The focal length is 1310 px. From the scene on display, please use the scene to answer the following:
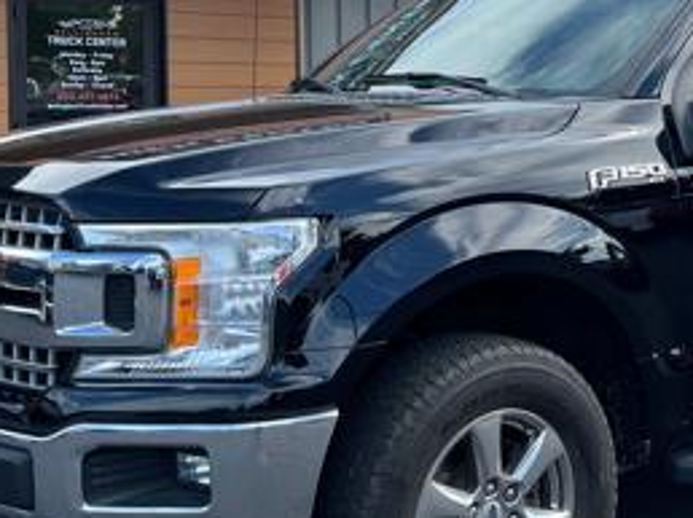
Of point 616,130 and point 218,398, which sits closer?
point 218,398

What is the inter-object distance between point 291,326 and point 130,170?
20.4 inches

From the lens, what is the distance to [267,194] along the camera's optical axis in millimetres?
3023

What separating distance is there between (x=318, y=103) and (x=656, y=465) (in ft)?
4.74

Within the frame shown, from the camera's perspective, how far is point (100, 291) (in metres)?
3.05

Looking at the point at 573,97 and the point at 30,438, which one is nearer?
the point at 30,438

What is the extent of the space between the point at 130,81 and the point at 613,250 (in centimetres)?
831

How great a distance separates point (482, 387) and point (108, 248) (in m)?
0.93

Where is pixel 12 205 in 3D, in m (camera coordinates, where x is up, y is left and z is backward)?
(0.13, 0.78, -3.25)

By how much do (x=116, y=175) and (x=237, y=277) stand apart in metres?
0.37

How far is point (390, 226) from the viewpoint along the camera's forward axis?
3.13 metres

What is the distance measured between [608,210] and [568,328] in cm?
38

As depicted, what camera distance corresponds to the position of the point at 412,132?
334 cm

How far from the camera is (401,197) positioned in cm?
316

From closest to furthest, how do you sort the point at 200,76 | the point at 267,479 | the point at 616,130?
1. the point at 267,479
2. the point at 616,130
3. the point at 200,76

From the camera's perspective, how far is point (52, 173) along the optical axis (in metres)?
3.20

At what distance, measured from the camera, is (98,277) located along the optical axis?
305cm

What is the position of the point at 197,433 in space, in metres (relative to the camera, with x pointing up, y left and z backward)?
(-0.37, 0.32, -2.99)

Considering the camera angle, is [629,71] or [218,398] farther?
[629,71]

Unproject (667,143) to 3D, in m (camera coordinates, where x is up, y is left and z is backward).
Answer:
(0.32, -0.90, -3.60)

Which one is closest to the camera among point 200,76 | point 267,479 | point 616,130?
point 267,479

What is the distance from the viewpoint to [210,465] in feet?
9.80

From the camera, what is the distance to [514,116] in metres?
3.49
